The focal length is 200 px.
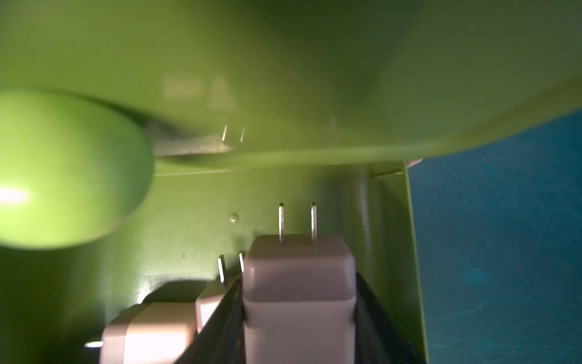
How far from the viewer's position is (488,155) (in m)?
0.235

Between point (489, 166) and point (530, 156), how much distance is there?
2.07 inches

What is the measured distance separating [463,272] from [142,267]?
287 millimetres

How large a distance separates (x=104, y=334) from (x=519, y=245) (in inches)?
13.95

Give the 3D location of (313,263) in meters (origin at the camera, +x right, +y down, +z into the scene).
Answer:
(0.008, 0.027, 0.069)

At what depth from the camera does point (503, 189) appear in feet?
0.739

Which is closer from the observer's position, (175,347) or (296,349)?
(296,349)

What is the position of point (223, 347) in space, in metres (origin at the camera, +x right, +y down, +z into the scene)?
(-0.019, 0.046, 0.059)

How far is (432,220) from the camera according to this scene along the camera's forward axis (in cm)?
21.7

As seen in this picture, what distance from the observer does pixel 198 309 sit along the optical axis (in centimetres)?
11.8

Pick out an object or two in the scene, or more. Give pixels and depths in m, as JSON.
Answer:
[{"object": "peach-pink plug", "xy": [299, 261], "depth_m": 0.069}]

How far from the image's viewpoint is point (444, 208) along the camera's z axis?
8.67 inches

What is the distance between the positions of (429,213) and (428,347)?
118 millimetres

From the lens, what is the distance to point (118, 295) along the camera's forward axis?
0.457 feet

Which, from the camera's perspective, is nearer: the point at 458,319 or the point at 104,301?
the point at 104,301

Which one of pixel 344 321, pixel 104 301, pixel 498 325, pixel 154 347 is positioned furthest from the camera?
pixel 498 325

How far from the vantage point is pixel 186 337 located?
112mm

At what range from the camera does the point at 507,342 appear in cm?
19.2
